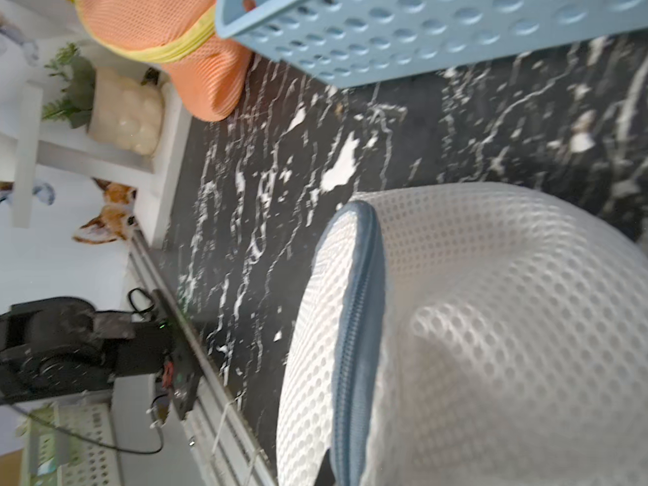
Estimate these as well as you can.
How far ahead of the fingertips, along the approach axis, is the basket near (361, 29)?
0.115m
